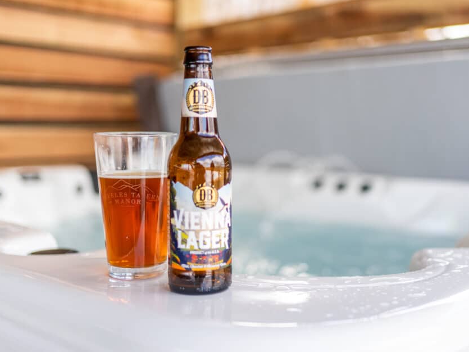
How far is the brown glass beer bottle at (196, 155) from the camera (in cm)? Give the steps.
Edge pixels: (200, 45), (199, 294)
Actual size ≈ 28.9 cm
Size in pixels = √((200 - 199)² + (294 - 45)²) = 249 px
Focal length ≈ 540 px
Distance from the camera = focal length · actual size / size in pixels = 540 · 28.9 / 249 = 62.7 cm
